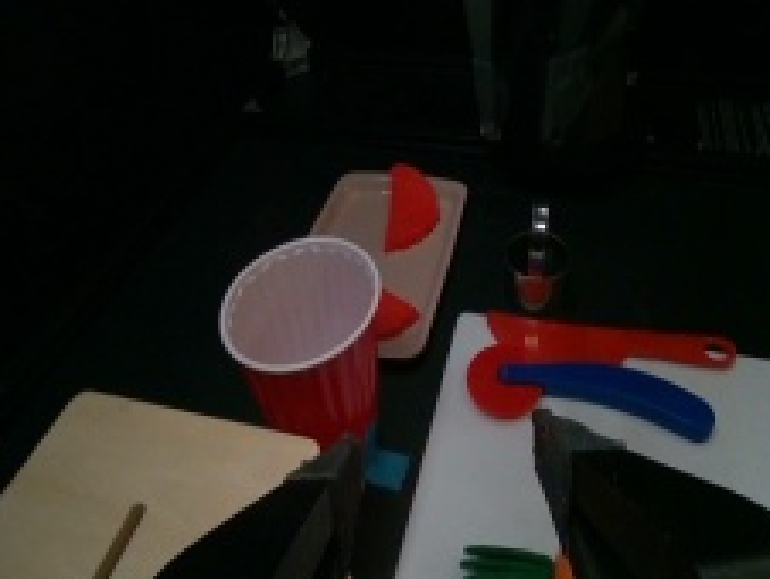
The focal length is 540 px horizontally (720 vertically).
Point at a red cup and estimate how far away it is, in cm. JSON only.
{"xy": [298, 318], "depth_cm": 36.6}
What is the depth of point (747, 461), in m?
0.36
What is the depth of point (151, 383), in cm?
43.1
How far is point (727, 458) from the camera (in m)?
0.36
